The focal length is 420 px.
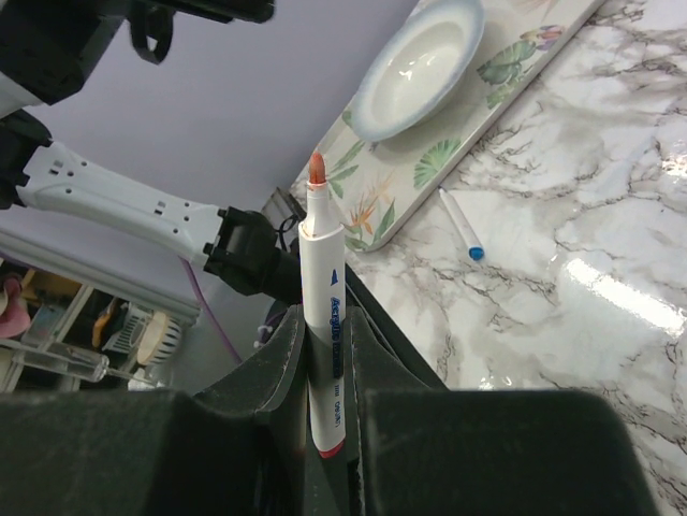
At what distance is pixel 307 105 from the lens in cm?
75.1

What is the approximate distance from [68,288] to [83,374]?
165.9cm

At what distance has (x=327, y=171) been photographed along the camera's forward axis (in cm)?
67.2

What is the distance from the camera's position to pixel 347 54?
2.411 feet

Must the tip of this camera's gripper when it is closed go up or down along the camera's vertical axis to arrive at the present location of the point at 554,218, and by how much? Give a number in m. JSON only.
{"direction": "up", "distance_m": 0.054}

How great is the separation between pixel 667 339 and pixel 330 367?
234mm

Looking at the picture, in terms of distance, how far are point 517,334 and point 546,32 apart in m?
0.322

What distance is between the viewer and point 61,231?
2.269 feet

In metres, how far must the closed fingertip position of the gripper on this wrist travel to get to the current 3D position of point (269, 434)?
0.085

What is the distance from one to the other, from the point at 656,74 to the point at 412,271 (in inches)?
10.31

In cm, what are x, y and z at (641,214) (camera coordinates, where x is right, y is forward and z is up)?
(20.8, 29.4, 3.2)

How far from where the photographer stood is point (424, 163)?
0.492 m

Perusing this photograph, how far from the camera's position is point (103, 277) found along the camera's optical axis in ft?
2.423

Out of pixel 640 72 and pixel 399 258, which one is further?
pixel 399 258

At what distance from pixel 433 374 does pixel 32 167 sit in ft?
1.409

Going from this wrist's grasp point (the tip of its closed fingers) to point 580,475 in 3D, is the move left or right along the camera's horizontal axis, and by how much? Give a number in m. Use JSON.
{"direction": "right", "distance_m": 0.023}

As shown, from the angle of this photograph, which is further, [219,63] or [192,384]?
[192,384]

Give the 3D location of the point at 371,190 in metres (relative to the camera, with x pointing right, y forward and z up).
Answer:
(0.033, 0.554, 0.091)

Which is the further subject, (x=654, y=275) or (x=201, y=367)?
(x=201, y=367)

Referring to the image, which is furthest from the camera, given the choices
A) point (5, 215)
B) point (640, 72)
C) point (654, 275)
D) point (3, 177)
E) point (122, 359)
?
point (122, 359)

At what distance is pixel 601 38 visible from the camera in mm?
385

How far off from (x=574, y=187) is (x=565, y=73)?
13.5 cm

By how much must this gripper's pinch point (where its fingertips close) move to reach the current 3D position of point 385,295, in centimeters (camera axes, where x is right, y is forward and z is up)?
(4.9, 30.7, -1.8)

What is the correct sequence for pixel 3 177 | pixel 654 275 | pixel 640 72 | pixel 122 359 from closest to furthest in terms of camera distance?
pixel 654 275 < pixel 640 72 < pixel 3 177 < pixel 122 359

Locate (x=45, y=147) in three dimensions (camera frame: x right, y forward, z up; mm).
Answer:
(-301, 416, 112)

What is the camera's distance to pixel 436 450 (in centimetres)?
3.1

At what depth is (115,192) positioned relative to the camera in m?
0.437
